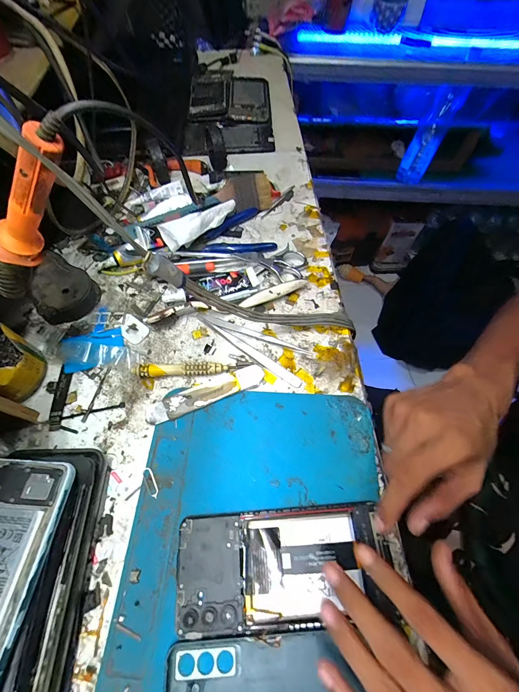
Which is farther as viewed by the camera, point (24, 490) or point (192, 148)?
point (192, 148)

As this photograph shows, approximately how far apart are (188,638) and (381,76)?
3.628ft

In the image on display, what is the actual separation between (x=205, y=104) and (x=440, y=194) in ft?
3.01

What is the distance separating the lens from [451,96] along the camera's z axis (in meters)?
0.81

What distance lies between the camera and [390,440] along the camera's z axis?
0.787 ft

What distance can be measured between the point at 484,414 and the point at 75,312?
39.6 cm

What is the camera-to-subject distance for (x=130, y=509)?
0.808 ft

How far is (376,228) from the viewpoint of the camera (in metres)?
1.25

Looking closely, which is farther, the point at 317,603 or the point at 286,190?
the point at 286,190

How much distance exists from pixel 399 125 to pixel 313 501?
1252 mm

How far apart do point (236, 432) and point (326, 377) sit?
0.10 meters

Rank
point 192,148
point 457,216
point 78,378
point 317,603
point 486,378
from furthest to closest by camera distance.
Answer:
point 457,216
point 192,148
point 78,378
point 486,378
point 317,603

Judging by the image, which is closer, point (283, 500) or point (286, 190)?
point (283, 500)

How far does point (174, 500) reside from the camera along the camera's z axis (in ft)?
0.81

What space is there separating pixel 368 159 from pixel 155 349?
1148mm

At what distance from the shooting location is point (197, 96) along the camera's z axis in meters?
0.54

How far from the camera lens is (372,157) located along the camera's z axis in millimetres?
1069

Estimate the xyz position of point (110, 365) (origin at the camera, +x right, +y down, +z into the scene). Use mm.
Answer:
(-154, 20, 307)

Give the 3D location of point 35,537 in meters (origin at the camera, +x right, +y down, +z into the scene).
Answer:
(-0.132, 0.113, 0.175)

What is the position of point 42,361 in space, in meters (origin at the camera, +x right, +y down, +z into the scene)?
(-0.217, 0.015, 0.297)

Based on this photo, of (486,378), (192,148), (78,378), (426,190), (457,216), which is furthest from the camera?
(457,216)

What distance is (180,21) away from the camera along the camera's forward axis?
41.20 inches

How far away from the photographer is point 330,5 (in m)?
0.82
